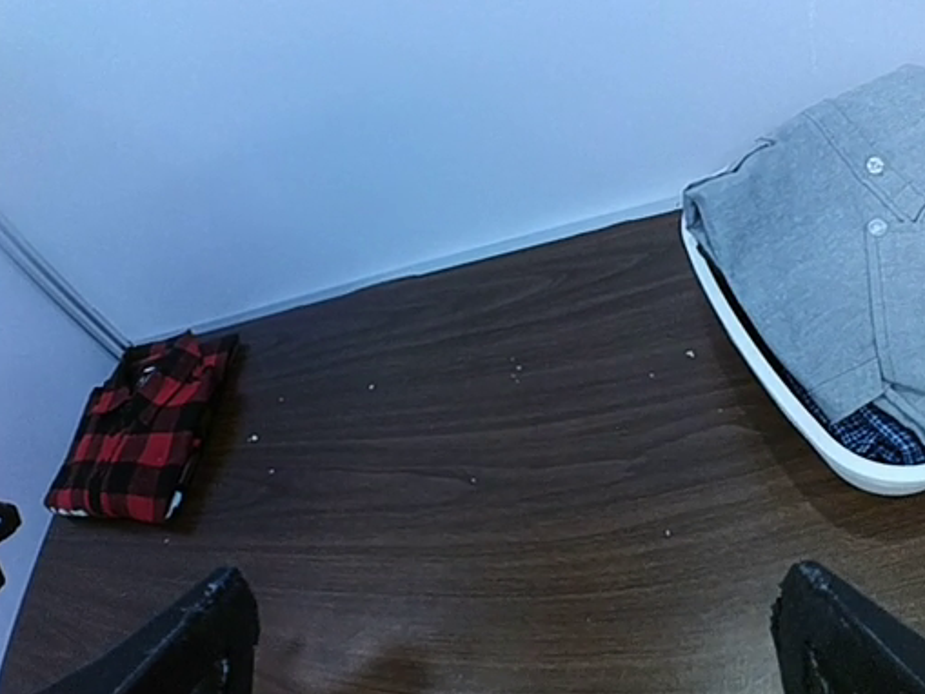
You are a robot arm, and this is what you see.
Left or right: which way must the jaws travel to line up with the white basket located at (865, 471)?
Right.
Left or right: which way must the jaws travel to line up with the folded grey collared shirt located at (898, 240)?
Right.
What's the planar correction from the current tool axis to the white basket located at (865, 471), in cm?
Right 16.7 cm, then down 9.4 cm.
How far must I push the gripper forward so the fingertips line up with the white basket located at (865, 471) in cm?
13.1 cm.
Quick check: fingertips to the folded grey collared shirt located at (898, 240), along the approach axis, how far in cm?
23.8 cm.
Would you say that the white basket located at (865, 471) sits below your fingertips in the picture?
No.
